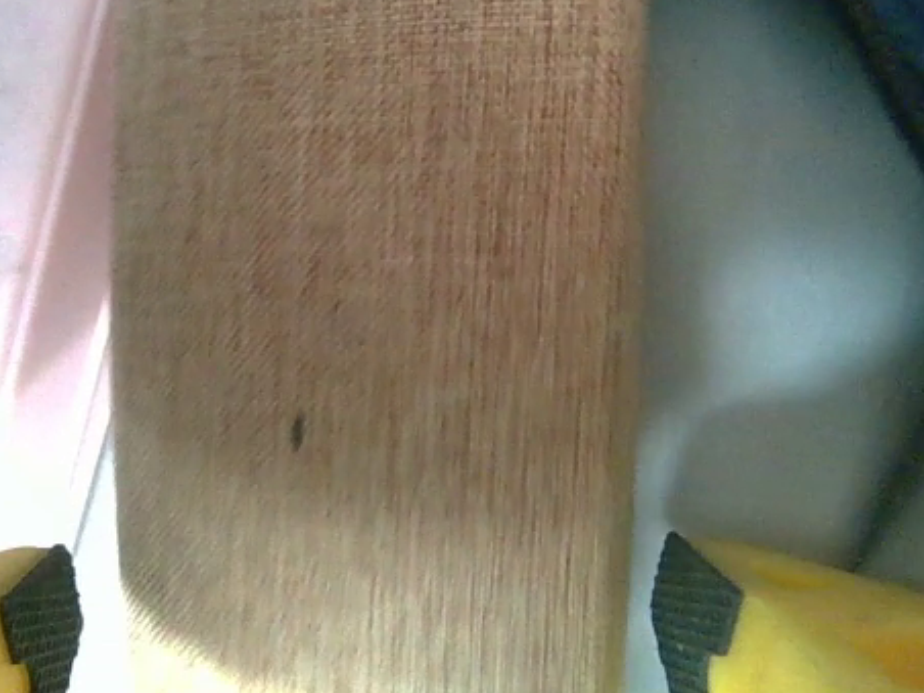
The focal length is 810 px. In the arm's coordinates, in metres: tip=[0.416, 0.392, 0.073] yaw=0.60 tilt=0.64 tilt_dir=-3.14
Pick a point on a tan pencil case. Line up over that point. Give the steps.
Tan pencil case: pixel (379, 199)
Spot straight below the gripper: (364, 586)
Offset right in the image: about 0.005 m
Offset up in the image: about 0.044 m
Image right, in the arm's axes = (cos(yaw), sin(yaw)) = (cos(0.60), sin(0.60)) = (0.825, 0.565)
Image up, in the arm's axes = (-sin(yaw), cos(yaw)) = (-0.565, 0.825)
Move = offset right * image right + offset up * image up = 0.005 * (0.825, 0.565) + 0.044 * (-0.565, 0.825) = (-0.021, 0.039) m
New position = tip + move = (0.416, 0.392) + (-0.021, 0.039) = (0.395, 0.431) m
Length of the move = sqrt((-0.021)^2 + 0.039^2) = 0.044 m
Lined up to begin with (within 0.02 m)? 0.044 >= 0.02, so no
